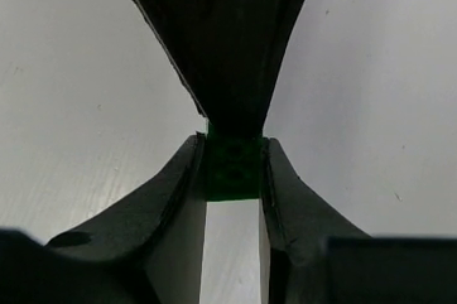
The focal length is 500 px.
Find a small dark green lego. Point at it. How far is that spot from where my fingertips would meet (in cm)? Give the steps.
Where the fingertips would meet: pixel (233, 146), depth ≈ 14.9 cm
Small dark green lego: pixel (234, 163), depth ≈ 13.9 cm
Ahead = object depth − fingertip depth = 13.9 − 14.9 = -1.0 cm
Right of the fingertips ≈ 0.1 cm
Down from the fingertips ≈ 0.4 cm
Straight-line distance = √(ahead² + right² + down²) = √((-1.0)² + 0.1² + 0.4²) = 1.1 cm
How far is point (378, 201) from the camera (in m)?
0.34
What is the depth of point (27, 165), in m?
0.31
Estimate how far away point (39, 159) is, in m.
0.31
